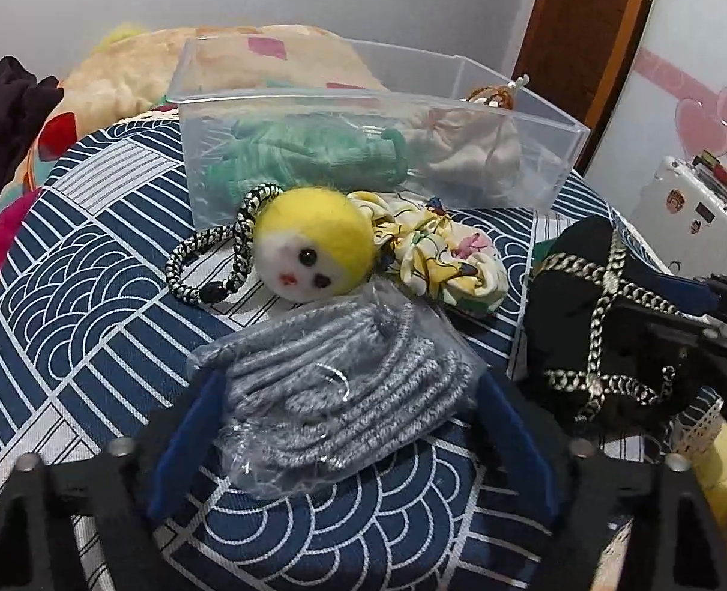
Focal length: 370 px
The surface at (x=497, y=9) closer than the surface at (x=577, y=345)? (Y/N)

N

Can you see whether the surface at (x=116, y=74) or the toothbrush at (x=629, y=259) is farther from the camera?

Not visible

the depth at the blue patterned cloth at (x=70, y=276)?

Roughly 13 cm

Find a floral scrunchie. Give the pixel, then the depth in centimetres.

(x=442, y=252), 15 cm

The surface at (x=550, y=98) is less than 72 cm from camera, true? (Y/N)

N

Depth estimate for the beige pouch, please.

Roughly 19 cm

